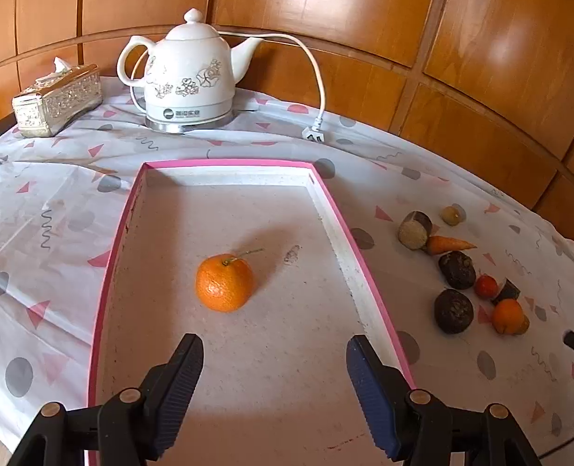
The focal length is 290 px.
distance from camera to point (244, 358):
163 millimetres
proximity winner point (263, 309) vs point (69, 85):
point (263, 309)
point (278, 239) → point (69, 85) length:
472 millimetres
